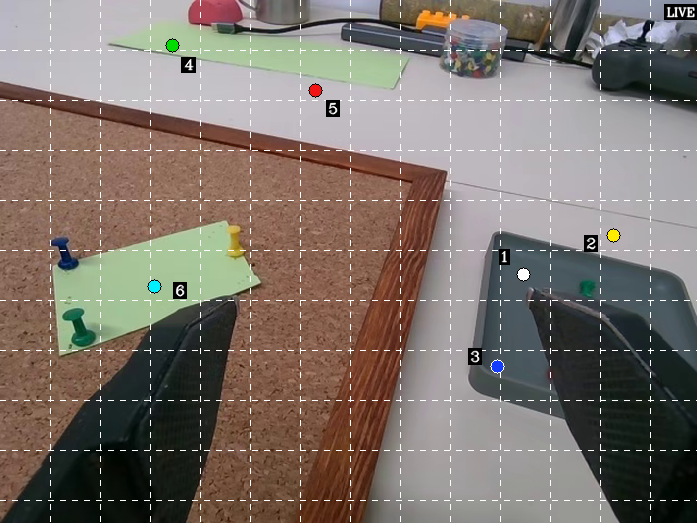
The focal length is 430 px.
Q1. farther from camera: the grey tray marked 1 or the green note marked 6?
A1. grey tray

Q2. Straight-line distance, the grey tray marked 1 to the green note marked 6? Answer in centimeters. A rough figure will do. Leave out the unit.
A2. 17

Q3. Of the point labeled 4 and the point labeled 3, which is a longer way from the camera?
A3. point labeled 4

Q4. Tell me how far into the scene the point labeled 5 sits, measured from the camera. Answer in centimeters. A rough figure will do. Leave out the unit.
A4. 38

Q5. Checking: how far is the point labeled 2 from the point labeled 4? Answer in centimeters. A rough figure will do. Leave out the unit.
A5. 45

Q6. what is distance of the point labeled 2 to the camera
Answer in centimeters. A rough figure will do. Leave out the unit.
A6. 25

